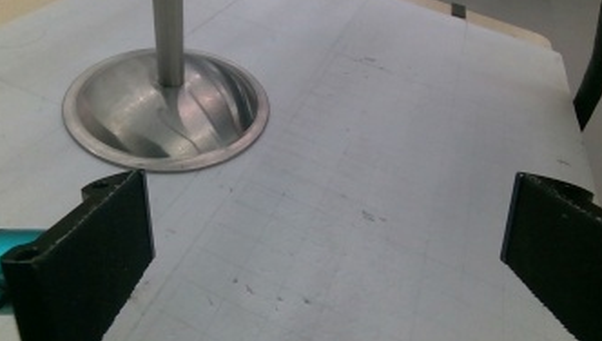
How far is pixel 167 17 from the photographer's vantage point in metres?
0.244

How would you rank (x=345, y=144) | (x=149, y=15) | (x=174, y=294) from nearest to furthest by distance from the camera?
(x=174, y=294)
(x=345, y=144)
(x=149, y=15)

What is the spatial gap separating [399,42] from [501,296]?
298 mm

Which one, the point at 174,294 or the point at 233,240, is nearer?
the point at 174,294

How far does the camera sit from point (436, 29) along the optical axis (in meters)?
0.481

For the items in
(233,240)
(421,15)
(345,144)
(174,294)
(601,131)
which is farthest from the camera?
(601,131)

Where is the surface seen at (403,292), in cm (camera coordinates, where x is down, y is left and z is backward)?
(6.8, -5.7, -22.1)

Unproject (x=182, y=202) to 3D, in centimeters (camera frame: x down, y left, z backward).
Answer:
(1.9, 7.1, -23.3)

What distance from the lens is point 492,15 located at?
7.402ft

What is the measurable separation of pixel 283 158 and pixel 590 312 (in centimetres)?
21.7

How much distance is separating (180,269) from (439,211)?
17.3 cm

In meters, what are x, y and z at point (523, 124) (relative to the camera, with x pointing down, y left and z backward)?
(-0.043, -0.206, -0.370)

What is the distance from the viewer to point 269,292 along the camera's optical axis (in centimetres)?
20.4

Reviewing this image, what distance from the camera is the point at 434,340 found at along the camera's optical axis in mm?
205

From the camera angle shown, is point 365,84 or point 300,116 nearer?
point 300,116

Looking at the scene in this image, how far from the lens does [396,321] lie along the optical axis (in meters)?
0.207

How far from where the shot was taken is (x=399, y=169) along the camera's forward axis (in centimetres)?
29.3

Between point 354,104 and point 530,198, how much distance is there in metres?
0.260

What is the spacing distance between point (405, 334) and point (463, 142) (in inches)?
7.33

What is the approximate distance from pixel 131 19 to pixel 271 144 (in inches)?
8.14

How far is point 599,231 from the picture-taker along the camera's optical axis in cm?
7.1

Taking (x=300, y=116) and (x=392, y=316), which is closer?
(x=392, y=316)

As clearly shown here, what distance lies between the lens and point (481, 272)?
242 mm
